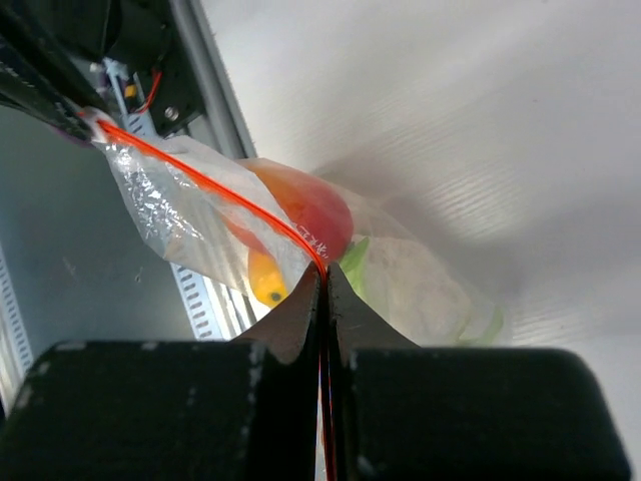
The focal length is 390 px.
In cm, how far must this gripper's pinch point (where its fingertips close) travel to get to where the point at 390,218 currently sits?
19.2

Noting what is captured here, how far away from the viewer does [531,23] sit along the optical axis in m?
0.276

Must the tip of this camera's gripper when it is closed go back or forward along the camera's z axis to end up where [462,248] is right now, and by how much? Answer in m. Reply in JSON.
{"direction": "forward", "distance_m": 0.156}

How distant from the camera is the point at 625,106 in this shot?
253 mm

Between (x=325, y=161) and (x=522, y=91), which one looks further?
(x=325, y=161)

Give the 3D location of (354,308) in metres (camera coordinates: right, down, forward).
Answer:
(0.008, 0.019, 0.115)

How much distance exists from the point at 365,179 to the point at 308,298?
0.750ft

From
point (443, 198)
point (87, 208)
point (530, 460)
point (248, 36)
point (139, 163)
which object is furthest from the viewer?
point (87, 208)

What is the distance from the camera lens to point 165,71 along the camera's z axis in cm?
42.8

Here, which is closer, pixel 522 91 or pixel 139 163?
pixel 139 163

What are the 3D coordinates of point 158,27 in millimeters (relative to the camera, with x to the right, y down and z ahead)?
(-174, -225, 405)

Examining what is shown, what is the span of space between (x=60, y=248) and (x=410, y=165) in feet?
1.668

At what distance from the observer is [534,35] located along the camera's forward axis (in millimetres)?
275

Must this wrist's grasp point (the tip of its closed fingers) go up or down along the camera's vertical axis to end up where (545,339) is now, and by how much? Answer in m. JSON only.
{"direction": "down", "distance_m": 0.053}

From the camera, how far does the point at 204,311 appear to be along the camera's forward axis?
43.3 cm

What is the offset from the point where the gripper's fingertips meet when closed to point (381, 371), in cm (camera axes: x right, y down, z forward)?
(0.7, -0.4, -10.9)

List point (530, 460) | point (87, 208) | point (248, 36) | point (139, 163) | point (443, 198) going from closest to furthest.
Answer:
point (530, 460) → point (139, 163) → point (443, 198) → point (248, 36) → point (87, 208)

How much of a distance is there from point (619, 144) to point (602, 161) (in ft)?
0.045

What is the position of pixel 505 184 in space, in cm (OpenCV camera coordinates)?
(13.4, -4.3, 28.9)

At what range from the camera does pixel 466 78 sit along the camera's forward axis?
298mm

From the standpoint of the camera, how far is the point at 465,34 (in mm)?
296

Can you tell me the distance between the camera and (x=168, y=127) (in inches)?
16.96

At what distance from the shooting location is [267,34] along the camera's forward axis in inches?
14.89

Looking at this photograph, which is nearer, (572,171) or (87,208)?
(572,171)

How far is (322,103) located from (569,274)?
24.3 centimetres

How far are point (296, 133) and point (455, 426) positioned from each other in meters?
0.359

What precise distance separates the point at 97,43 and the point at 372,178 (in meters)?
0.277
